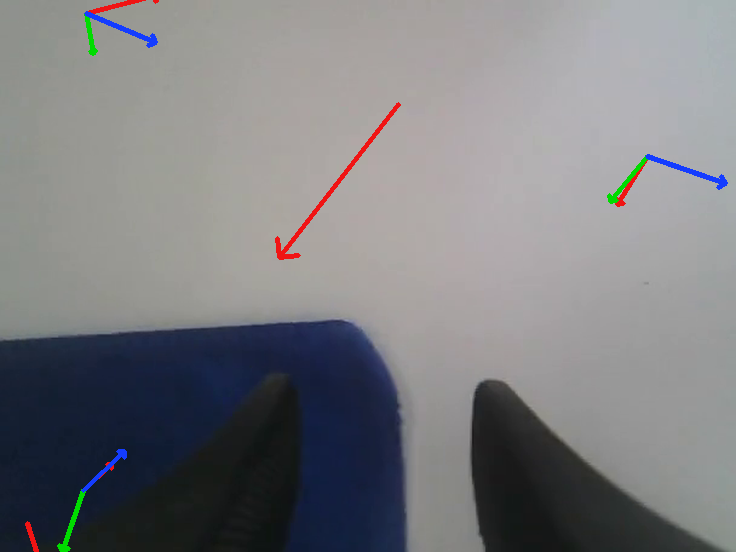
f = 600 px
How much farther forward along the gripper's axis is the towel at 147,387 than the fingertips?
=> 2.2 inches.
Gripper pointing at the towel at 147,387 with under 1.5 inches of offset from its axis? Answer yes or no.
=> No.
